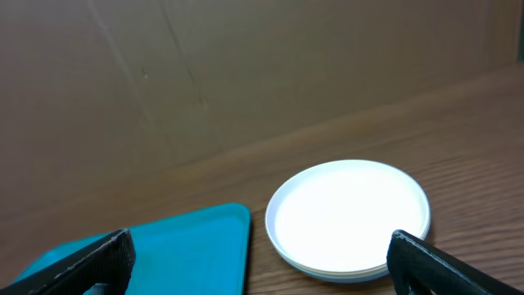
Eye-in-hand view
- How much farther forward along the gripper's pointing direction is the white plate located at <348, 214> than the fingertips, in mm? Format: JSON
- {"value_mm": 199}
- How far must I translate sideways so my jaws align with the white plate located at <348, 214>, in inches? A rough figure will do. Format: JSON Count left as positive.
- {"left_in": -4}
